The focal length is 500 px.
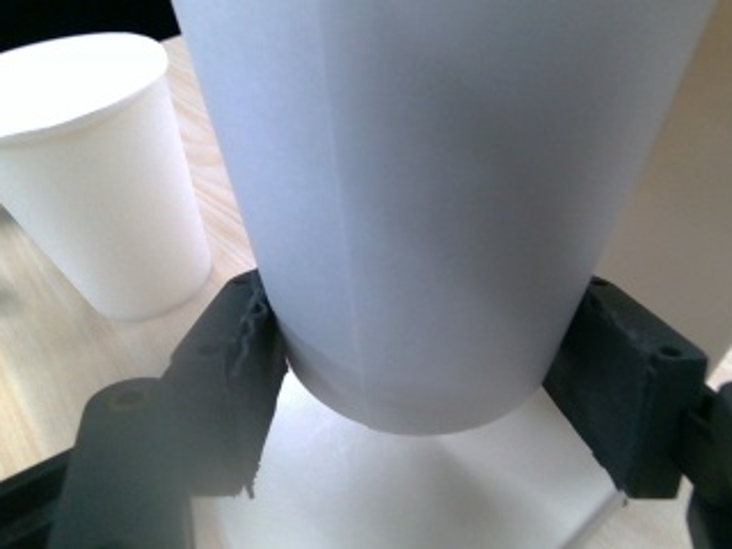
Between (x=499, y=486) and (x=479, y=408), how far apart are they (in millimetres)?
73

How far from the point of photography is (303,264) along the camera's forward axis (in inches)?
2.48

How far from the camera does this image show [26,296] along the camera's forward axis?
220 mm

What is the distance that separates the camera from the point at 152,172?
0.550ft

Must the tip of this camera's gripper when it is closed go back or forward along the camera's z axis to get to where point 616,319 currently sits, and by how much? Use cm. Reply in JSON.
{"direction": "back", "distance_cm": 3.7}

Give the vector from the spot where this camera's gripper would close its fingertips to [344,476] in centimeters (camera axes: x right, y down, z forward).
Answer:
(-1.6, 5.2, 3.0)

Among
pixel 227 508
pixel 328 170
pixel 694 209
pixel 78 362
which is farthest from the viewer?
pixel 78 362

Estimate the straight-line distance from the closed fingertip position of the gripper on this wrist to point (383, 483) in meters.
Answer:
0.06

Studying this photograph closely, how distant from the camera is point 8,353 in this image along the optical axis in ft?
0.64

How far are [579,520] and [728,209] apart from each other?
86 millimetres

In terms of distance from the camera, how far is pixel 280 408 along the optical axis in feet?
0.52

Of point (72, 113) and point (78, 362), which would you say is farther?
point (78, 362)

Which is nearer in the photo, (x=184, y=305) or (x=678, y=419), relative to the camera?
(x=678, y=419)

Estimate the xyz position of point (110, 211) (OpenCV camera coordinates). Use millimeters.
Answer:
(-85, -21, 166)

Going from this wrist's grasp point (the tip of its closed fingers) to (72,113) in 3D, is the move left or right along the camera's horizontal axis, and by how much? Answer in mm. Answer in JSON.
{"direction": "left", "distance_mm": 95}

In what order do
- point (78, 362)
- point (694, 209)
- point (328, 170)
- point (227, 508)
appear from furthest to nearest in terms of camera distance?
point (78, 362) > point (227, 508) > point (694, 209) > point (328, 170)

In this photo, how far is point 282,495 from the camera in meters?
0.14

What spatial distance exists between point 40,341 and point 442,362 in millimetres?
194

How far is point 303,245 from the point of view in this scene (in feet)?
0.20

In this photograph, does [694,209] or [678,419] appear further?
[694,209]

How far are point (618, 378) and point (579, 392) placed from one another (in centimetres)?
1.1

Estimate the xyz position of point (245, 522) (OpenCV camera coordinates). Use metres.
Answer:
(-0.033, 0.068, 0.136)

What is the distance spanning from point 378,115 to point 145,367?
17.5cm

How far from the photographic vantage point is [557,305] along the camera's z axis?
0.07 metres

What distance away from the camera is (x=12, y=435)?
0.557ft

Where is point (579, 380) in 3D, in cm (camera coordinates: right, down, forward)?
(3.6, 1.8, 8.4)

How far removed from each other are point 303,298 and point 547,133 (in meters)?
0.04
